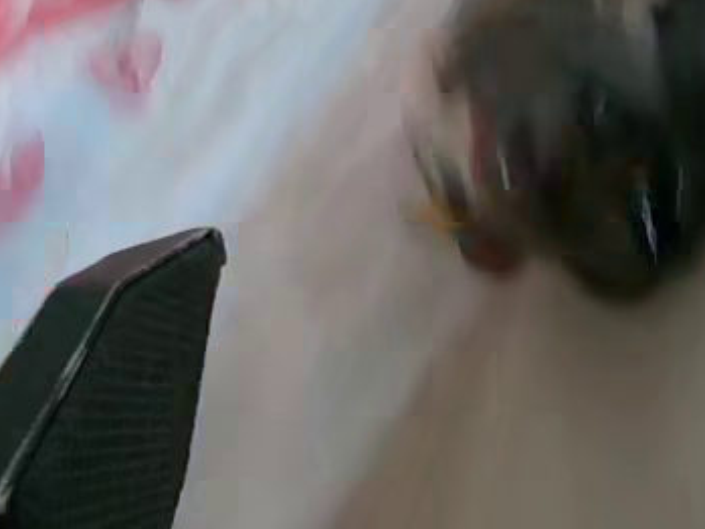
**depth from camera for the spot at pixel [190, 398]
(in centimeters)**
Around 9.6 centimeters.

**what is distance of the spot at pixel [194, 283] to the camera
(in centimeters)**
Approximately 9.6 centimeters.

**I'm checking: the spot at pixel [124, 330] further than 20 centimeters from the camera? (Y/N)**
N

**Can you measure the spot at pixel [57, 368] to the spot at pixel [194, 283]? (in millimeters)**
That's roughly 29 millimeters.

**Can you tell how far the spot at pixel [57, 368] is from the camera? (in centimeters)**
That's 6.8 centimeters.

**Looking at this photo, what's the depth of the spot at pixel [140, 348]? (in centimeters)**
Close to 7.9 centimeters.

